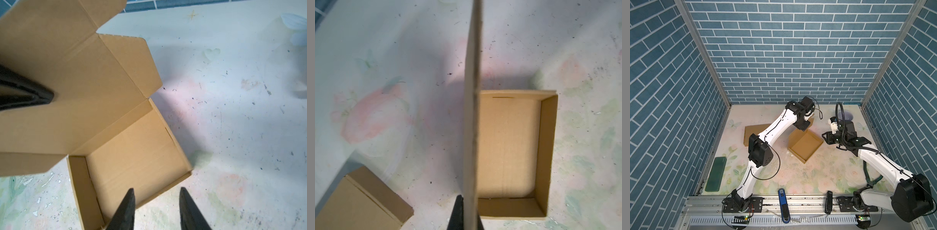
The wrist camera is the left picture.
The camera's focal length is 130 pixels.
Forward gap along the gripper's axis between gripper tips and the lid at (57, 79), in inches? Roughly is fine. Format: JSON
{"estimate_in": 3}
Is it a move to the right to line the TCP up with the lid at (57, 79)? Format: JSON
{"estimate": false}
